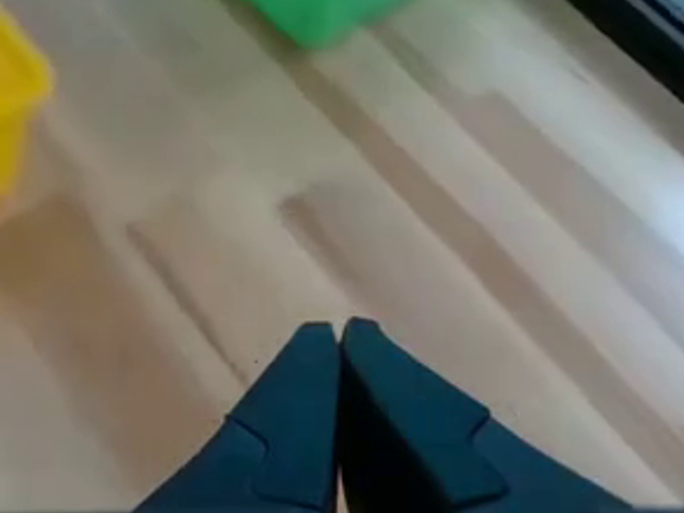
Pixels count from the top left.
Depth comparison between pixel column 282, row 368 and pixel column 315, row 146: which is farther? pixel column 315, row 146
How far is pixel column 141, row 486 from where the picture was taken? roughly 213 millimetres
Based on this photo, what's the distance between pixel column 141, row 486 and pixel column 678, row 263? roughly 209 millimetres
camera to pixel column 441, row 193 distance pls roughly 286 millimetres
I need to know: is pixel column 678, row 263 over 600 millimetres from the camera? nope
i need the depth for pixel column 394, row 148 roughly 290 millimetres
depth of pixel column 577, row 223 roughly 294 millimetres
